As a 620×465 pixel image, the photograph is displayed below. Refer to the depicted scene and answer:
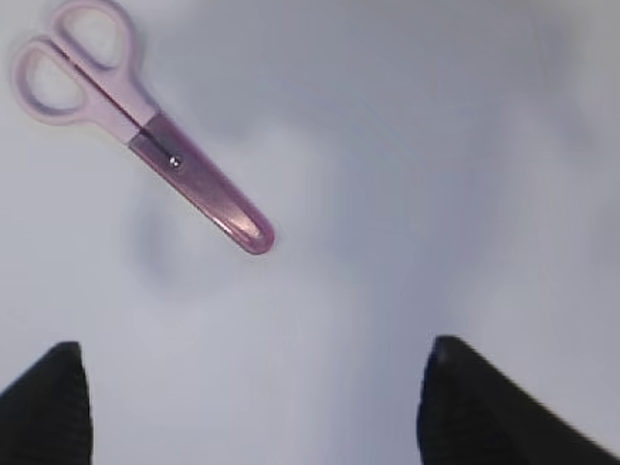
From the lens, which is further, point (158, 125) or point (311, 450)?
point (311, 450)

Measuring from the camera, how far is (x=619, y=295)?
0.968ft

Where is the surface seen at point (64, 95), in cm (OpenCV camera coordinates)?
(-9.6, -5.4, 26.7)

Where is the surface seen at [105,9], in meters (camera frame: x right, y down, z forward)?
(-0.078, -0.086, 0.260)

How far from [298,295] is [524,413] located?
195mm

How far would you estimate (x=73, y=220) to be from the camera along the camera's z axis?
276 mm

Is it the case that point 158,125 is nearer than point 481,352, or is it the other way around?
point 158,125

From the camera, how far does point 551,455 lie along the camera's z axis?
0.277 ft

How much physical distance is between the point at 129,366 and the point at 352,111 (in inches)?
5.47

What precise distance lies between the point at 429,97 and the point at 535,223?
0.067 metres

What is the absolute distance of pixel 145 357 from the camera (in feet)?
0.942

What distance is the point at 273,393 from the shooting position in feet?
0.961

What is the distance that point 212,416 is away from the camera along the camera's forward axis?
0.293 meters

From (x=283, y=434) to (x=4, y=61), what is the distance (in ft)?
0.619

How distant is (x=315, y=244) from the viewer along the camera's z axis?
0.284 m

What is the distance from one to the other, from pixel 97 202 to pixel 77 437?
180mm

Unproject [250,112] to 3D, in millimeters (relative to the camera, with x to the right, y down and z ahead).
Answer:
(-24, -47, 273)

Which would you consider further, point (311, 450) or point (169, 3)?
point (311, 450)

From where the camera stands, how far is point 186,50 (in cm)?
26.7

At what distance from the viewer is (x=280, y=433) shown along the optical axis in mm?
296

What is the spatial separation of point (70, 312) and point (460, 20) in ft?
0.638
